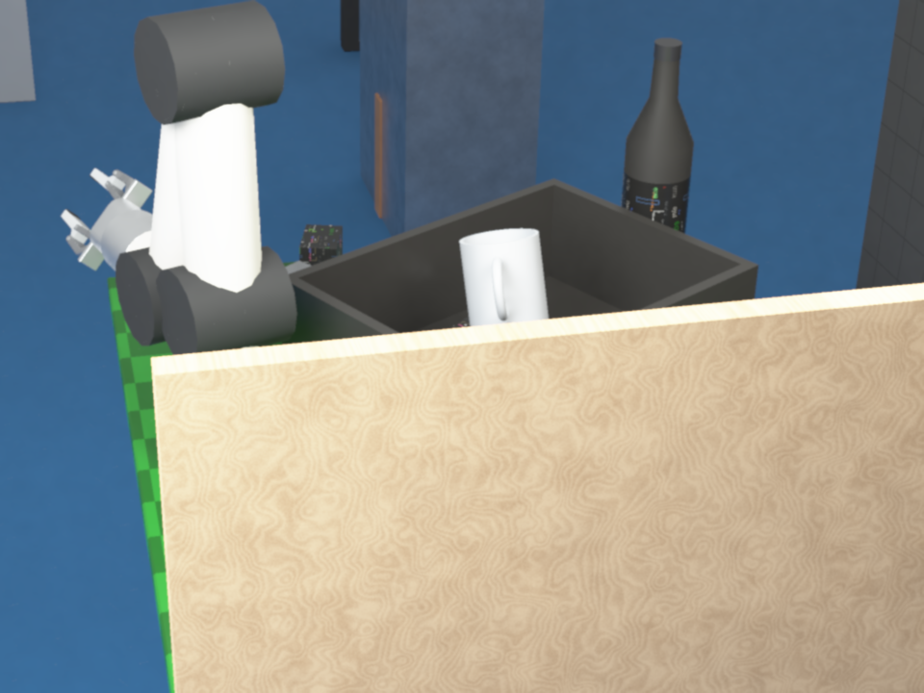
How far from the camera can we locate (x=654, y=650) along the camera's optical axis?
3.700 ft

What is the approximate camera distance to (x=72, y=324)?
3553mm

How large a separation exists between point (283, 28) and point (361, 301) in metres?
3.621

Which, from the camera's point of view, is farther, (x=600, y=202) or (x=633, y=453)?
(x=600, y=202)

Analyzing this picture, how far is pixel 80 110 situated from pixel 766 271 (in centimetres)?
194.7

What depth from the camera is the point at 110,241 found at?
1.742 m

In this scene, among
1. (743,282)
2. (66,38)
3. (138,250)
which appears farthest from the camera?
(66,38)

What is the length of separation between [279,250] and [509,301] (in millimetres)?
2233

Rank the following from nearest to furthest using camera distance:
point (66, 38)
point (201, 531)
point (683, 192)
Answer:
point (201, 531), point (683, 192), point (66, 38)

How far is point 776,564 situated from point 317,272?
763 millimetres

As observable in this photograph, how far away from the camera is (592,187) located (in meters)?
4.257

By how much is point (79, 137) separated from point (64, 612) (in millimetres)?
2038

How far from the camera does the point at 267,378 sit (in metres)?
0.959

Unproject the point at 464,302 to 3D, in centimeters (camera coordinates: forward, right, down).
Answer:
(193.6, 0.3, -5.0)

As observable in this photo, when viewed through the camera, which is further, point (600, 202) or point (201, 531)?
point (600, 202)

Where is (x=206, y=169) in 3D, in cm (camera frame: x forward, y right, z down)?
(151.6, -22.7, -15.7)

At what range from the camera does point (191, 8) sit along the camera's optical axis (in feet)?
17.856

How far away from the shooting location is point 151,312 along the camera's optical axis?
1617 millimetres

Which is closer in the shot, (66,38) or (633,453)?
(633,453)

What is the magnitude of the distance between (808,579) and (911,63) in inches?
44.07

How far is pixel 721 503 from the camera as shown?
1.083m

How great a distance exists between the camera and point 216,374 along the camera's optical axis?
0.950 meters

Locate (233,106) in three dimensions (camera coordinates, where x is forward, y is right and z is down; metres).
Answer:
(1.499, -0.200, -0.211)
